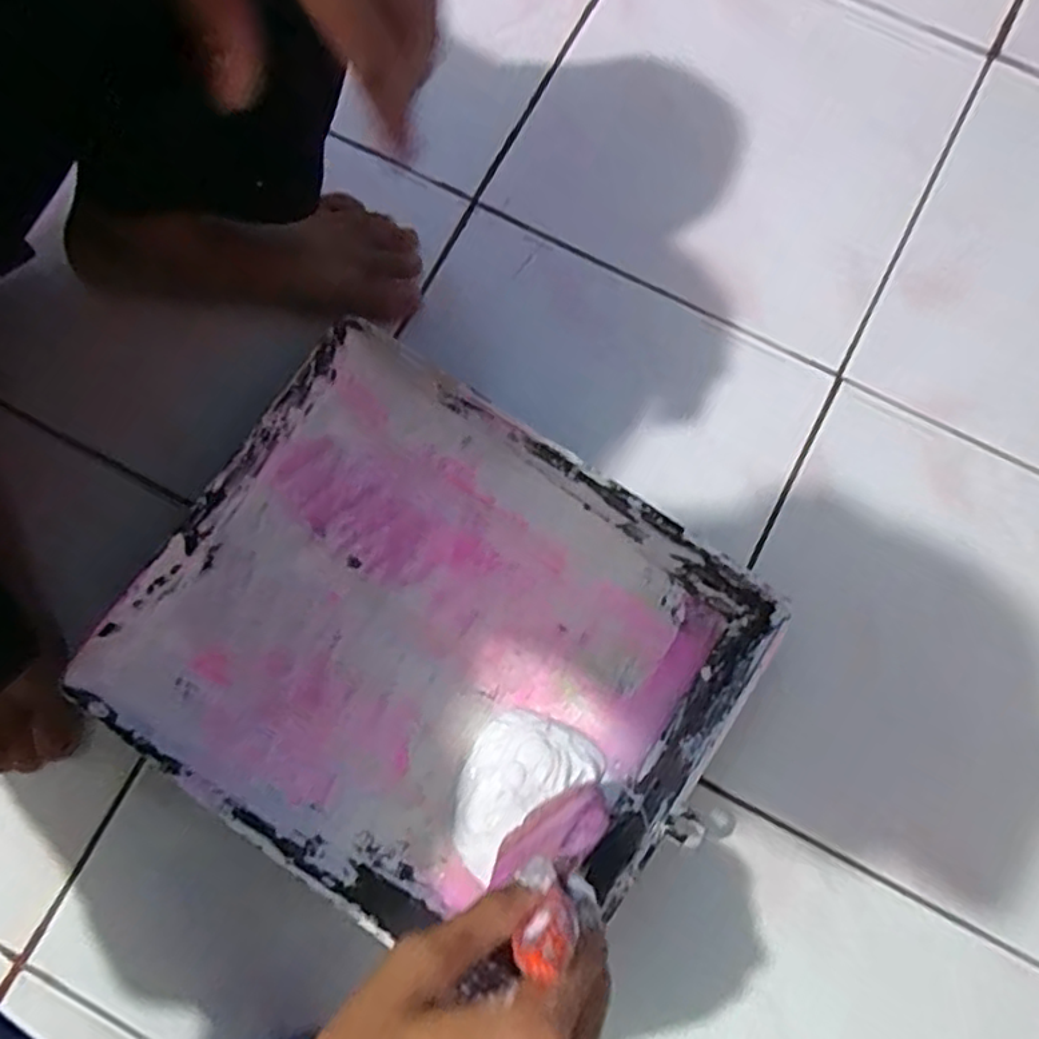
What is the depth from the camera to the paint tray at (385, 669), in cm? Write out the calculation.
Edge pixels: (215, 476), (685, 838)
Real size across the view: about 38.7 cm
Size in pixels = sqrt((685 - 215)^2 + (838 - 476)^2) = 593 px
Focal length: about 770 px
Depth = focal length * real size / size in pixels = 770 * 38.7 / 593 = 50.3 cm
